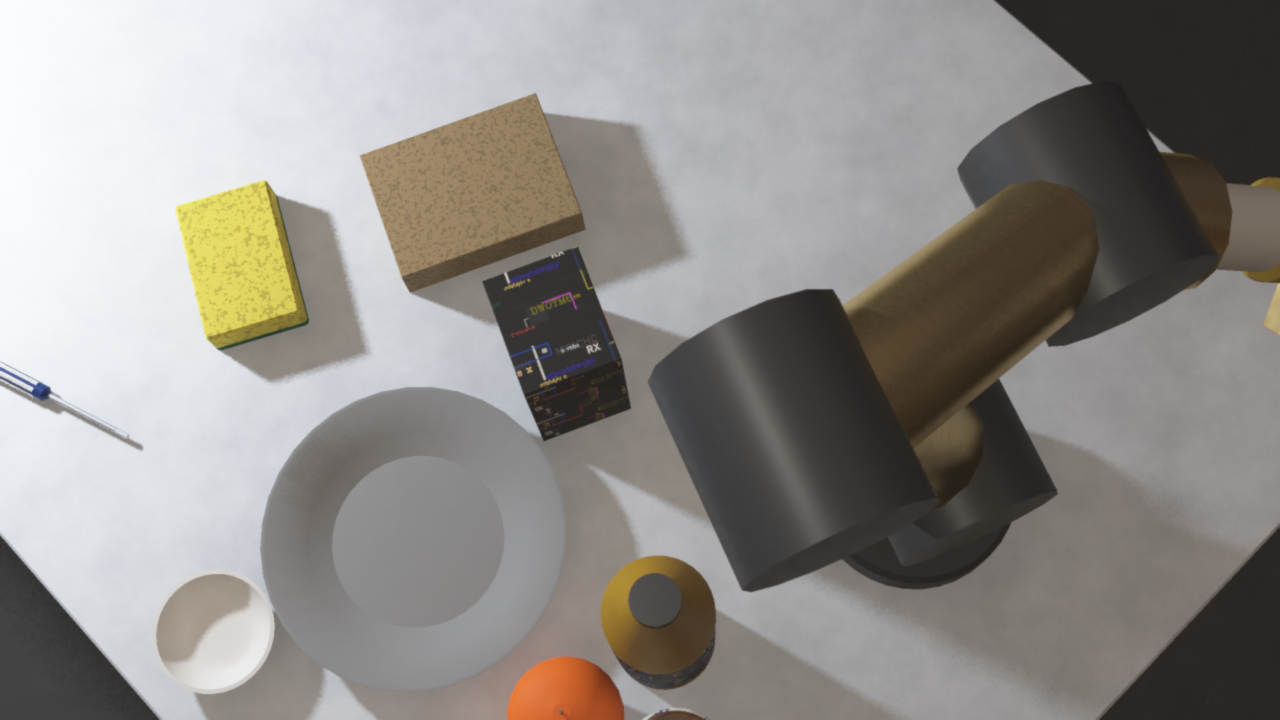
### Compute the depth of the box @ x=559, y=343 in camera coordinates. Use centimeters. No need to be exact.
103

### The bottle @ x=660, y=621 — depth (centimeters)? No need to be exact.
92

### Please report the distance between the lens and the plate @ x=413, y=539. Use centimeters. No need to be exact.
113

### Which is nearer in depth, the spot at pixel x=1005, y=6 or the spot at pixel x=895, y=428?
spot at pixel x=895, y=428

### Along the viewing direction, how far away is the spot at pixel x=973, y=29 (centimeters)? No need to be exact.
122

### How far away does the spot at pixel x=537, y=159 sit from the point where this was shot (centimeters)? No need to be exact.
117

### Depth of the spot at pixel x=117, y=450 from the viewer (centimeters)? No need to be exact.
116

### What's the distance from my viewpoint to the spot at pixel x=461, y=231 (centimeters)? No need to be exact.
116

